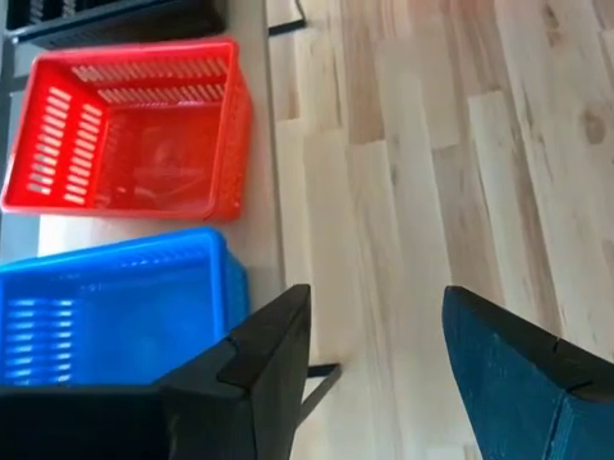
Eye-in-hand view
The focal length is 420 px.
(1) If you counted objects on each side of the photo's vertical midline, which side's count, right or left, would leave out the blue basket seen at (101, 314)?
Solution: right
(2) Which image half, right or left, should the arm drop a lid in so it shares a side with the blue basket seen at (101, 314)?
Solution: left
